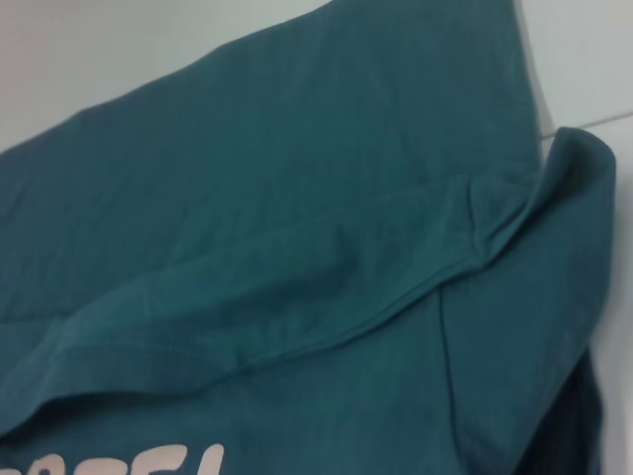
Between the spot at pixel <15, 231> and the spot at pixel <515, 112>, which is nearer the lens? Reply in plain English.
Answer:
The spot at pixel <515, 112> is nearer the lens.
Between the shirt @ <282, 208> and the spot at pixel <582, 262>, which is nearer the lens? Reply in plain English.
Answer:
The spot at pixel <582, 262> is nearer the lens.
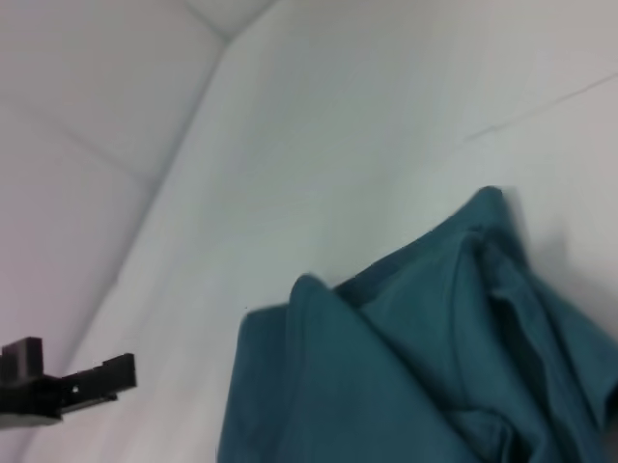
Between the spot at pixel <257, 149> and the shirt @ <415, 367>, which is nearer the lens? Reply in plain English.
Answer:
The shirt @ <415, 367> is nearer the lens.
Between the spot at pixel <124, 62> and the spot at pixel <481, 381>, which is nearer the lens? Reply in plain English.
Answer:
The spot at pixel <481, 381> is nearer the lens.
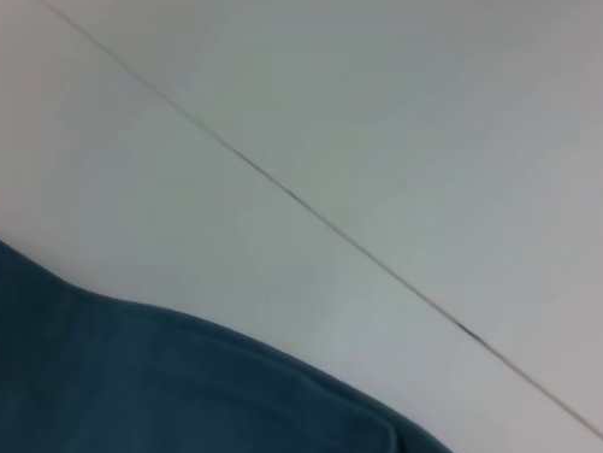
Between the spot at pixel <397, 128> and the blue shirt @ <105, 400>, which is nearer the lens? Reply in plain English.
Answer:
The blue shirt @ <105, 400> is nearer the lens.
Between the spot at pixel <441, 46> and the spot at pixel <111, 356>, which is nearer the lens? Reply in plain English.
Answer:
The spot at pixel <111, 356> is nearer the lens.
